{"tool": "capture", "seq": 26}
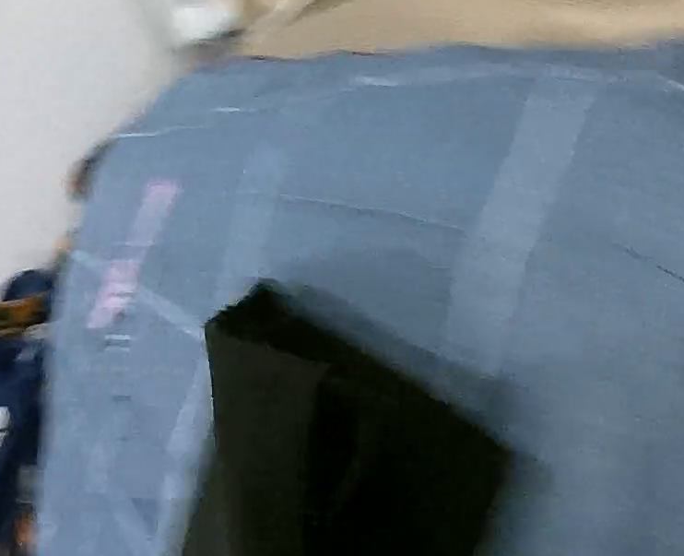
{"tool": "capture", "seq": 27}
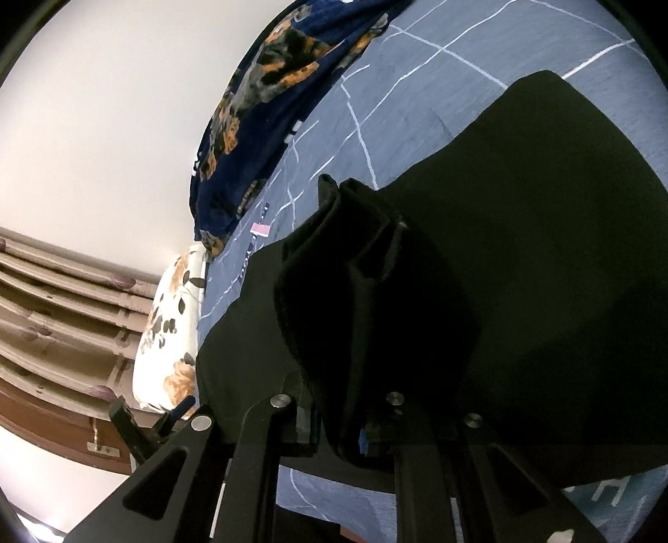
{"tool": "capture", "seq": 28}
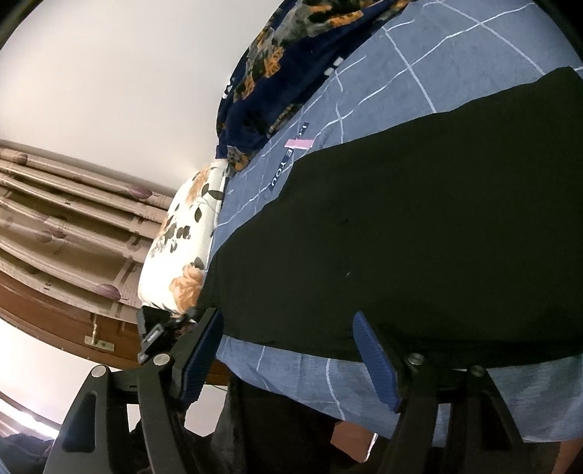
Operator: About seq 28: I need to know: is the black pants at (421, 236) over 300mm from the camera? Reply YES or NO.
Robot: NO
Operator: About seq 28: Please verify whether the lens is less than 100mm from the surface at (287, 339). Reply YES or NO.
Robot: NO
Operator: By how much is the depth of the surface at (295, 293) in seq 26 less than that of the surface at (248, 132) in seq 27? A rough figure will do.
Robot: 147mm
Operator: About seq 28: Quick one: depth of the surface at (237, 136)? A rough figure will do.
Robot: 572mm
